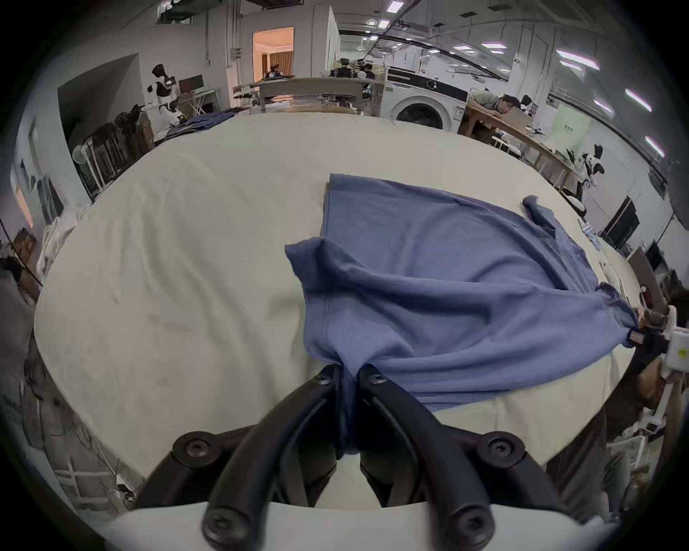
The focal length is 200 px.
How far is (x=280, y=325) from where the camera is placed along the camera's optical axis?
164mm

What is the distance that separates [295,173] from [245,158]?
0.482 feet

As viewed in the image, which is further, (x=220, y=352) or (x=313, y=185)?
(x=313, y=185)

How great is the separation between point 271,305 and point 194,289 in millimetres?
88

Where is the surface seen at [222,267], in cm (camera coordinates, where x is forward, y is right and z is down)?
(18.9, -12.8, -0.9)

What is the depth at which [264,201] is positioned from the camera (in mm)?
256

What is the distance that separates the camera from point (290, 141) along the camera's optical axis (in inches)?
16.40

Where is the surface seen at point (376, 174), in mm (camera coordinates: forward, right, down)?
(328, 55, -179)

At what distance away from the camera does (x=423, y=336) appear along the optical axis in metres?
0.121

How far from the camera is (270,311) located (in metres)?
0.170

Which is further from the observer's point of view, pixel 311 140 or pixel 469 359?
pixel 311 140

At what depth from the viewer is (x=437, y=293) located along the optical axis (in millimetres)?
127

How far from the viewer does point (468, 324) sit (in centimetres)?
12.7

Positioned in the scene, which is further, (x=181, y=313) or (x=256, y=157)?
(x=256, y=157)

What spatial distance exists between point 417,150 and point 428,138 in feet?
0.737

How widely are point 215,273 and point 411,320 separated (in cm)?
18.8

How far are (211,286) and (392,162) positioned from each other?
0.392 metres

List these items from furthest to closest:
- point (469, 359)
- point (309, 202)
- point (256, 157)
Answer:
point (256, 157)
point (309, 202)
point (469, 359)

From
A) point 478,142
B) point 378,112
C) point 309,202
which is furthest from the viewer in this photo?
point 378,112

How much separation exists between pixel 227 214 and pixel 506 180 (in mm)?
733

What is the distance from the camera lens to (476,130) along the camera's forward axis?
1.480m

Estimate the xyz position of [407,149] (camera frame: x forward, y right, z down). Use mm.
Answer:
(452, 164, -329)

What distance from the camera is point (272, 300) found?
0.577 feet
